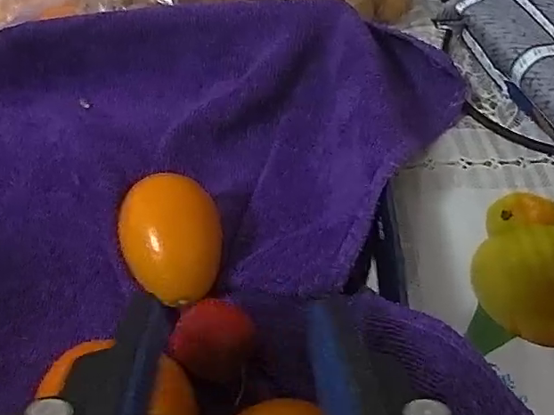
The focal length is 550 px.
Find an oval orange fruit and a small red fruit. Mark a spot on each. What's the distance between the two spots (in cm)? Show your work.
Oval orange fruit: pixel (171, 237), depth ≈ 15.5 cm
Small red fruit: pixel (212, 338), depth ≈ 13.5 cm
Difference in the image plane ≈ 2.7 cm
Depth difference = 15.5 − 13.5 = 2.0 cm
Distance = √(difference in the image plane² + depth difference²) = √(2.7² + 2.0²) = 3.4 cm
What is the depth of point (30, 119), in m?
0.238
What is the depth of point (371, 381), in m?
0.084
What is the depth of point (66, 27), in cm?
23.5
